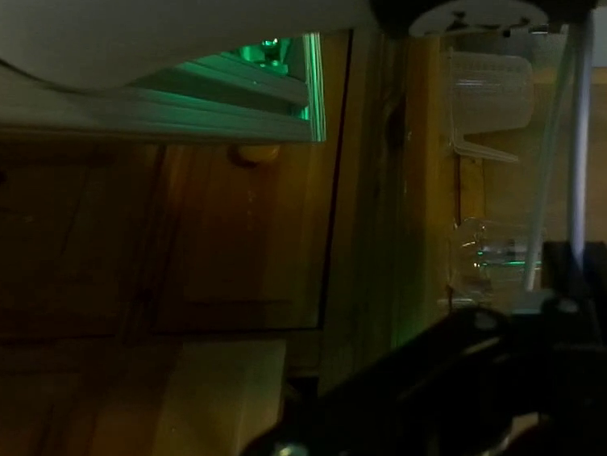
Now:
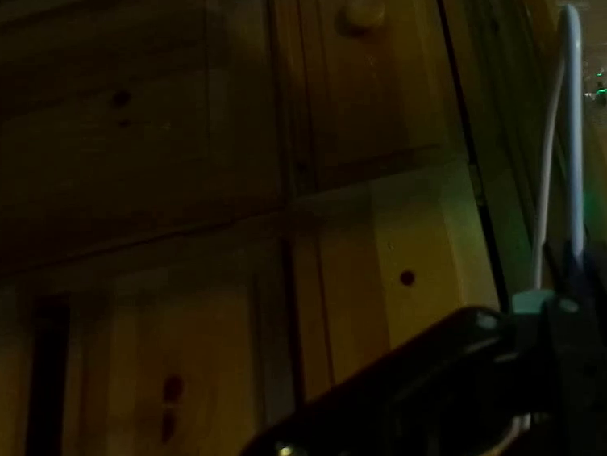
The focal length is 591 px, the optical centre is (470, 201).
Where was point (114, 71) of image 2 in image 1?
[0, 149]
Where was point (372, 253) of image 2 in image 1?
[150, 432]
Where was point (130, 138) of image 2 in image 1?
out of view
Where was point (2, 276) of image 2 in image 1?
out of view
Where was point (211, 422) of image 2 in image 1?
out of view
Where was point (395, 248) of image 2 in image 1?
[175, 433]
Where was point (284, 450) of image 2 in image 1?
on the gripper
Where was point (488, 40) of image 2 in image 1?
[368, 202]
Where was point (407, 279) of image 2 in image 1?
out of view
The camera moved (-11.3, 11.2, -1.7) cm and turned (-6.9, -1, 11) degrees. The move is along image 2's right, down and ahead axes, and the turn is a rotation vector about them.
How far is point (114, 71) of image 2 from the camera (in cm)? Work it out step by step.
Match in image 1: (0, 149)
Lens distortion: small
With the camera's turn undone = (0, 149) rotated by (6.9, 1, -11) degrees = (5, 168)
Parallax in x = 5 − 114 = -109 px
Pixels from centre = 5 − 470 = -465 px
Depth = (focal length × move right − pixels from centre × move ahead) ÷ parallax = (591 × (-11.3) − (-465) × (-1.7)) ÷ (-109) = (-6678.3 − 790.5) ÷ (-109) = -7468.8 ÷ (-109) = 68.5 cm
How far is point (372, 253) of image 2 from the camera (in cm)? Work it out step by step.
Match in image 1: (150, 432)
Lens distortion: small
With the camera's turn undone = (150, 432) rotated by (6.9, 1, -11) degrees = (217, 404)
Parallax in x = 217 − 372 = -155 px
Pixels from centre = 217 − 470 = -253 px
Depth = (focal length × move right − pixels from centre × move ahead) ÷ parallax = (591 × (-11.3) − (-253) × (-1.7)) ÷ (-155) = (-6678.3 − 430.1) ÷ (-155) = -7108.4 ÷ (-155) = 45.9 cm
